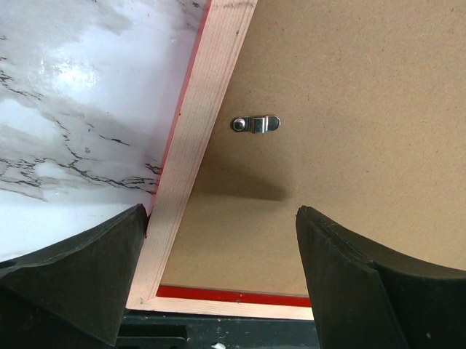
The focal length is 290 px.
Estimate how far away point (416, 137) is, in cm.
15.6
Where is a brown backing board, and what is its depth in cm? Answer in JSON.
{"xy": [361, 78], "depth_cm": 13.4}
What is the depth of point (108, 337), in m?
0.103
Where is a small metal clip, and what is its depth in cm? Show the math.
Location: (246, 123)
Opposite edges: (230, 125), (279, 124)
Apparent size = sqrt((279 - 230)^2 + (125 - 124)^2) = 49 px
Physical size: about 2.4 cm
Depth = focal length * physical size / apparent size = 290 * 2.4 / 49 = 14.2 cm
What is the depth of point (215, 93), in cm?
12.4
